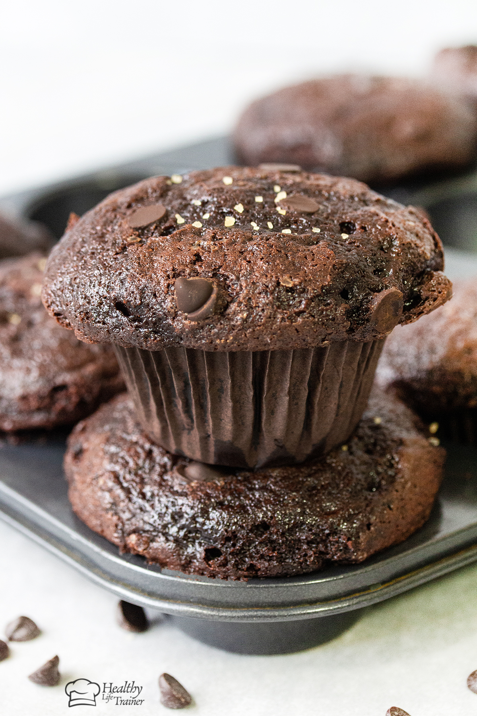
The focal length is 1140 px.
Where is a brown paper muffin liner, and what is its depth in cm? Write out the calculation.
Location: (250, 400)
Endpoints: (134, 402), (366, 398)
Apparent size = sqrt((366 - 134)^2 + (402 - 398)^2) = 232 px
Actual size ≈ 5.3 cm
Depth = focal length * actual size / apparent size = 1140 * 5.3 / 232 = 26.0 cm
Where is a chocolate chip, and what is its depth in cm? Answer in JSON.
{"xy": [386, 310], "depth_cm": 23.8}
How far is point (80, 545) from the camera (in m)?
0.276
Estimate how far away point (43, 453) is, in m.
0.322
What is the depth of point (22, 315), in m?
0.339
